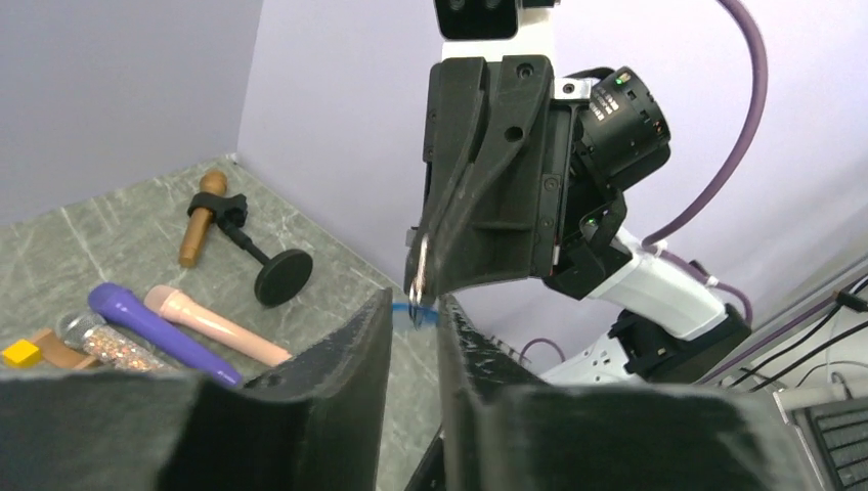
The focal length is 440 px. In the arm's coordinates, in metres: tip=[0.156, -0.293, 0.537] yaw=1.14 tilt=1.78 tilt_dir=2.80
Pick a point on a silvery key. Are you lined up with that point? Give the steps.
Silvery key: at (422, 268)
Where the gripper would land if it went straight down: (414, 300)
Offset right in the image ≈ -0.002 m
Offset up in the image ≈ 0.004 m
Image right, in the arm's axes = (cos(yaw), sin(yaw)) = (cos(1.14), sin(1.14)) = (0.418, 0.909)
Image up, in the arm's axes = (-sin(yaw), cos(yaw)) = (-0.909, 0.418)
Move = offset right × image right + offset up × image up = -0.002 × (0.418, 0.909) + 0.004 × (-0.909, 0.418) = (-0.004, 0.000) m
Goal = tip + move = (0.156, -0.293) + (-0.004, 0.000) = (0.152, -0.293) m
Length of the move = √((-0.004)² + 0.000²) = 0.004 m
Lined up (within 0.02 m)? 0.004 < 0.02, so yes
